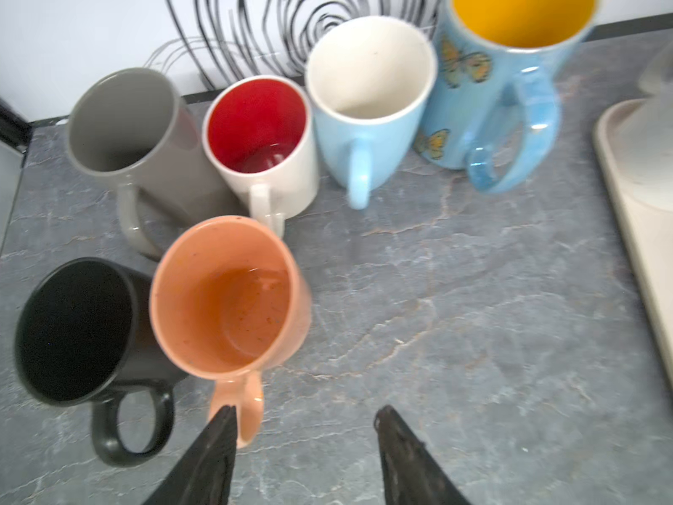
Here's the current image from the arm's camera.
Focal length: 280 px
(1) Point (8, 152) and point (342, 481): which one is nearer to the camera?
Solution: point (342, 481)
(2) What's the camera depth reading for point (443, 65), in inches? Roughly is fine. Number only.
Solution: 8
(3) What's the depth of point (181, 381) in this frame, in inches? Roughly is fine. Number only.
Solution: 9
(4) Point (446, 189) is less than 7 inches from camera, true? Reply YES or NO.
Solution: NO
